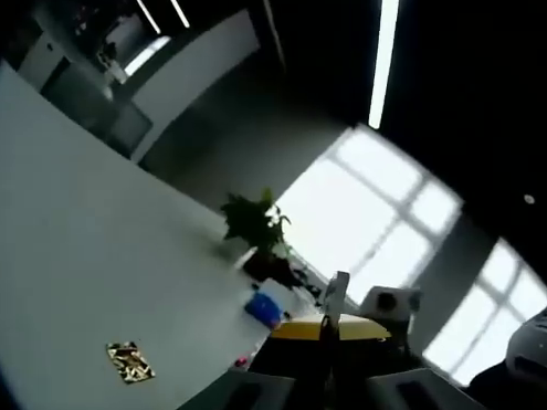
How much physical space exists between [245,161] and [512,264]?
11.940 ft

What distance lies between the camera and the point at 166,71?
204.4 centimetres

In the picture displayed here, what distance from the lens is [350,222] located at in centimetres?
239.5

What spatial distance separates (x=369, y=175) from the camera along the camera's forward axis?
2.505 metres

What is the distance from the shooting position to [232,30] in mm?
2142

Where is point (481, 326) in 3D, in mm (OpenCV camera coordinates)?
(2301, 1421, 1607)

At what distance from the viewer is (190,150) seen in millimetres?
2943

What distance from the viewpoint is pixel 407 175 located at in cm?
239.6

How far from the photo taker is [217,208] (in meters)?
2.670

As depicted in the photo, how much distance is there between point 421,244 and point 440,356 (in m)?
1.343

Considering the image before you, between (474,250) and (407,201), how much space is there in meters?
1.048

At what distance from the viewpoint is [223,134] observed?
9.635ft

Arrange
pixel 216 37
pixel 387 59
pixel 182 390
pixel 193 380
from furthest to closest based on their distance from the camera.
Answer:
1. pixel 216 37
2. pixel 387 59
3. pixel 193 380
4. pixel 182 390

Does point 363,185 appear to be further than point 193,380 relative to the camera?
Yes

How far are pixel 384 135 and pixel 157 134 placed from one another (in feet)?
9.352

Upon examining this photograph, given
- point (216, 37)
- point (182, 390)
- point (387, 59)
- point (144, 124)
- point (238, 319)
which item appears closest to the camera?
point (182, 390)

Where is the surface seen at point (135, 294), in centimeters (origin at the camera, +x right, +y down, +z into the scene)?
(-28.3, 16.7, 38.1)

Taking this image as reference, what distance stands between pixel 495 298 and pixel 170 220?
127.67 inches

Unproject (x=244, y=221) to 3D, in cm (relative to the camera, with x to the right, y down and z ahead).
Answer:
(-13.4, 7.6, 108.6)

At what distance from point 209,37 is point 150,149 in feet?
5.757

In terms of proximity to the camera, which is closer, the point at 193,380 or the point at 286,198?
the point at 193,380

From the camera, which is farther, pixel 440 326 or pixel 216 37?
pixel 216 37

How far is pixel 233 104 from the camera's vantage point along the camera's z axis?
3043 millimetres
